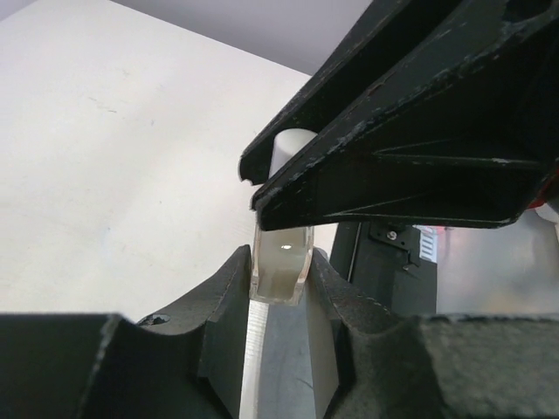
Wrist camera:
**Question:** Relative to my fingertips, how far to the side is the small bottle?
**Answer:** right by 0.2cm

